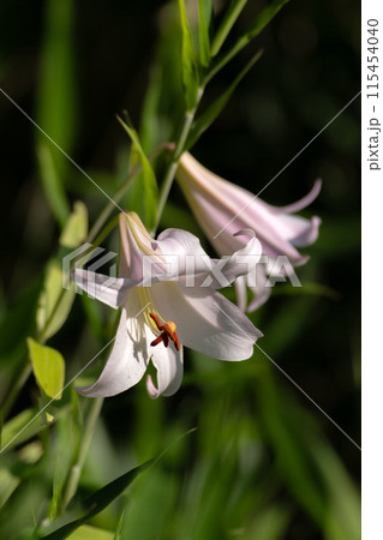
Operator: More than 6.2 centimeters wide: is that true of the white petal at (205,321)?
[A] No
[B] Yes
Robot: A
Operator: Before I do anything, I need to know how wide the green flower stem at (175,160) is.
Robot: 0.4 centimeters
Operator: Teleop here, how wide is the green leaf at (148,180) so I can set the jaws?
Robot: 1.4 centimeters
